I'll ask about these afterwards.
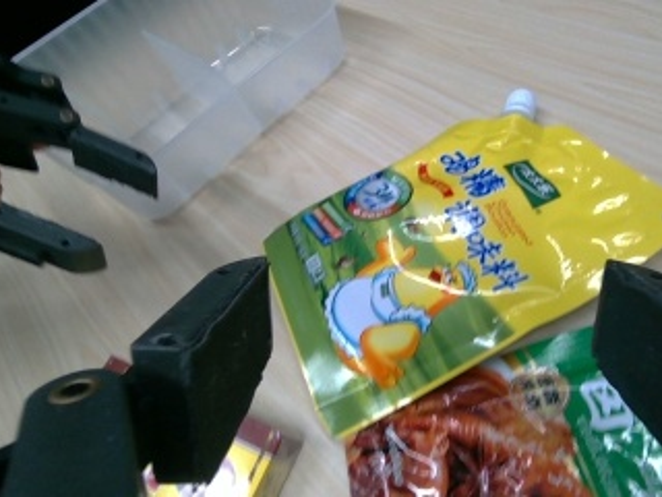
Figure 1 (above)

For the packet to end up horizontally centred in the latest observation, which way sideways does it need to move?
Left
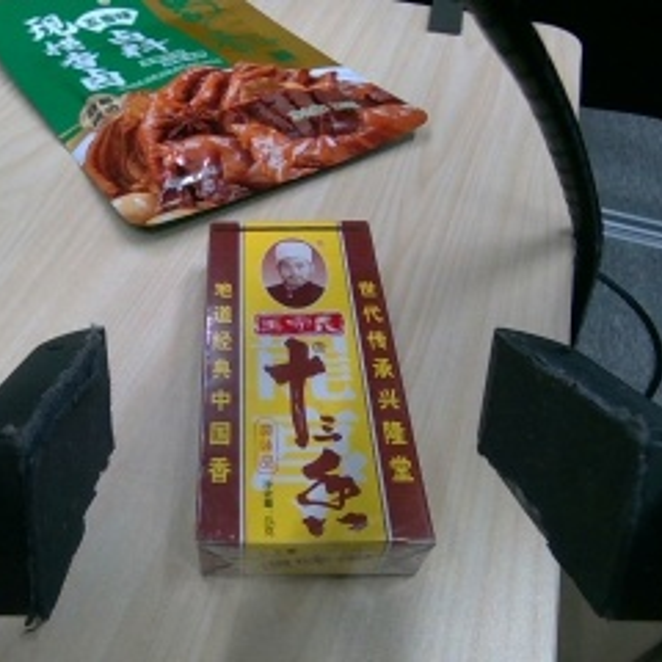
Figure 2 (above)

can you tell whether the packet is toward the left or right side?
Left
